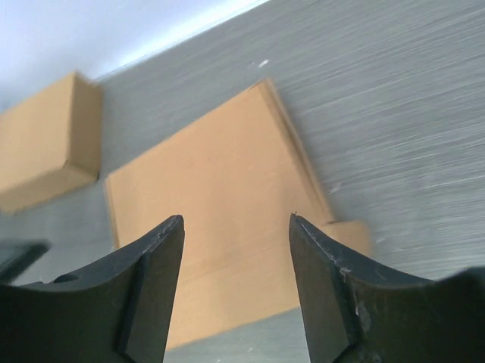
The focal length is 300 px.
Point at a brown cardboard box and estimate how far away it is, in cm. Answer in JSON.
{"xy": [51, 132], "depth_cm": 50.8}
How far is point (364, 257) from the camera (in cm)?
9.0
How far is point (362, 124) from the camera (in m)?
0.342
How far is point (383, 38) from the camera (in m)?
0.355
